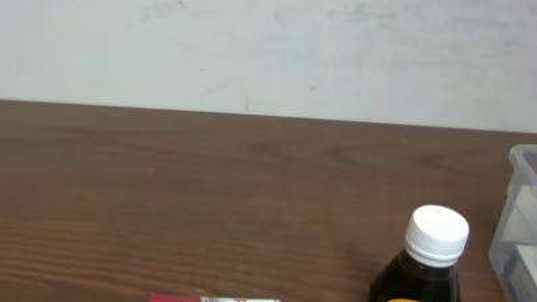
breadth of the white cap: 0.030 meters
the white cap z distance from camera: 0.229 meters
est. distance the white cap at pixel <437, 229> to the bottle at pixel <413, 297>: 0.043 meters
